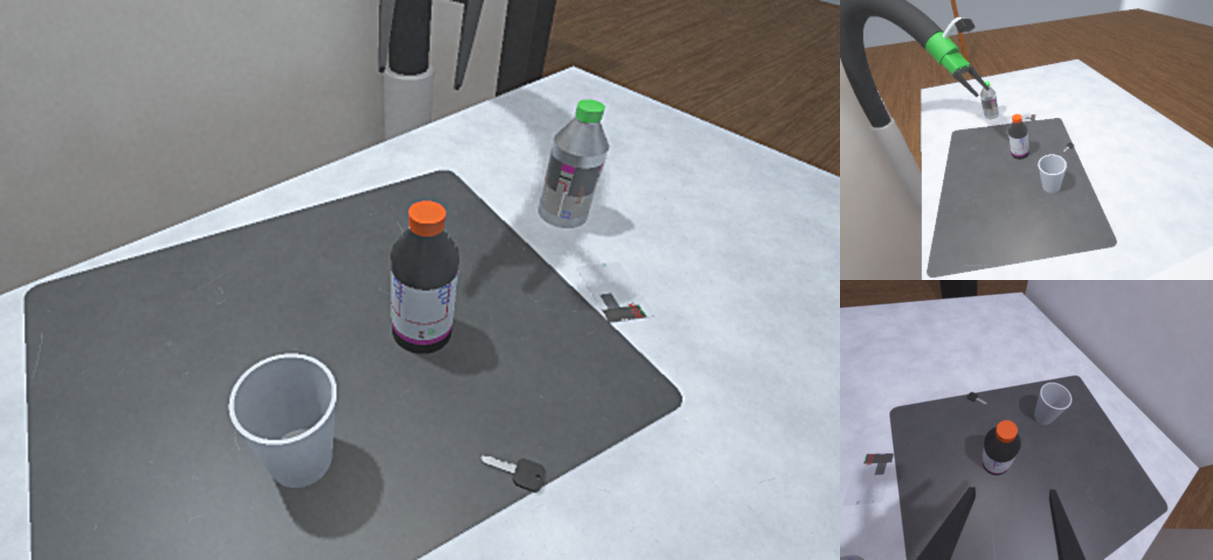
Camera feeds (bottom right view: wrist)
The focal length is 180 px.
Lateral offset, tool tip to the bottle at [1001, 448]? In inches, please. Close to 1.1 in left.
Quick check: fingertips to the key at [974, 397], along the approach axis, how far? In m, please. About 0.309 m along the axis.
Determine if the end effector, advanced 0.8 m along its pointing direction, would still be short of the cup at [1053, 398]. no
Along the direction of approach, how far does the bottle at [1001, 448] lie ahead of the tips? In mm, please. 117 mm.
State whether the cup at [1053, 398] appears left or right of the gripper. From what I can see, right.
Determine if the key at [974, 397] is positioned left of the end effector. yes
